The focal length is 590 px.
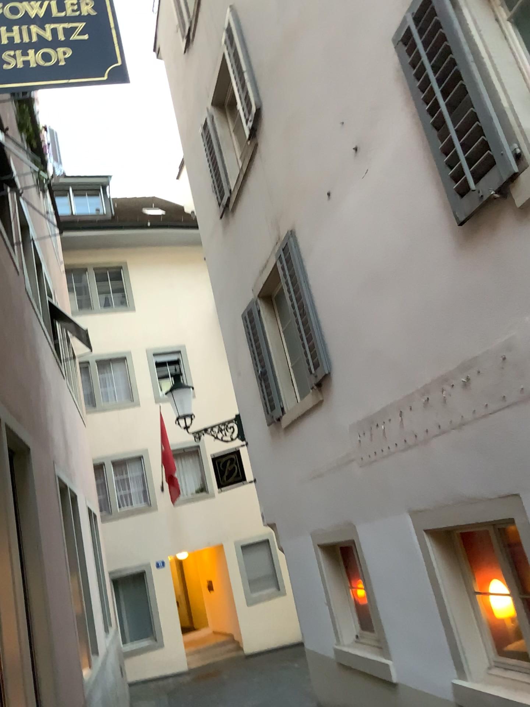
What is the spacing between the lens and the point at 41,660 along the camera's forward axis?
4.32m

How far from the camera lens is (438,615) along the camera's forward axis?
4.28 metres

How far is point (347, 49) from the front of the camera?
14.6ft

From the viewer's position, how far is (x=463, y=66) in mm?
3197

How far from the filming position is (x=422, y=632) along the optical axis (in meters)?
4.55

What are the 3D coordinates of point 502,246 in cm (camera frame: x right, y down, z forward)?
(129, -54, 317)

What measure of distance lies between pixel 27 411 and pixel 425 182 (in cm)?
341

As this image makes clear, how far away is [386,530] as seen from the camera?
15.9 feet

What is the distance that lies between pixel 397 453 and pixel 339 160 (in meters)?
2.41

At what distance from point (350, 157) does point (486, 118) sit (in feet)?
5.54

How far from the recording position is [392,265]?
14.0 feet

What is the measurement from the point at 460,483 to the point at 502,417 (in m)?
0.67

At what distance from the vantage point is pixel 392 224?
420 cm

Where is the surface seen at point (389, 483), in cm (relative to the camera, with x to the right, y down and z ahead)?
(101, 110, 472)

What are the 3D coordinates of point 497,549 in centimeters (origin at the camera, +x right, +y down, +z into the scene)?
(154, 134, 388)

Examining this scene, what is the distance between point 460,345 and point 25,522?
315 centimetres

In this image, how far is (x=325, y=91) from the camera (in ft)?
16.2
